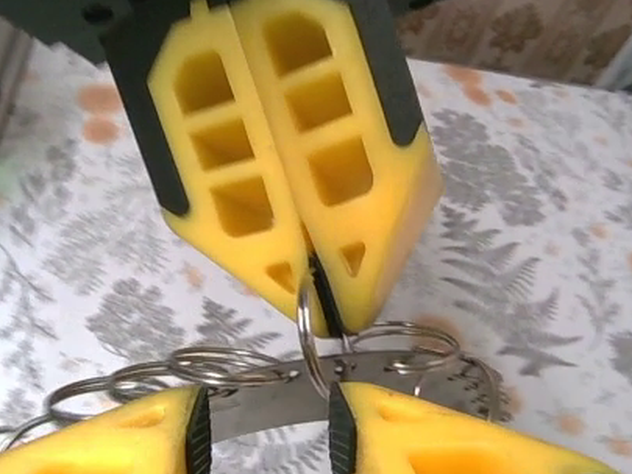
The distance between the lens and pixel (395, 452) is 73 mm.
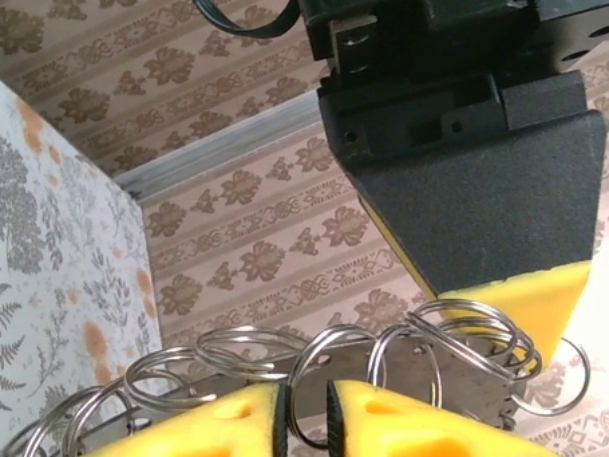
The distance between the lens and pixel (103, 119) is 777 mm.
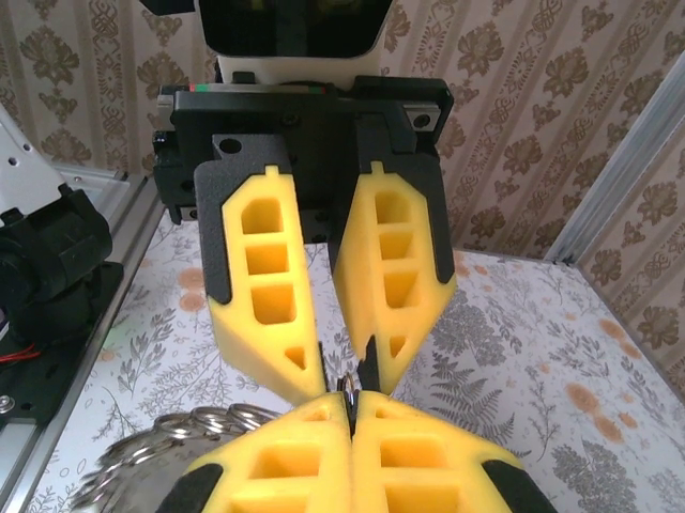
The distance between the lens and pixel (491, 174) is 714 mm.
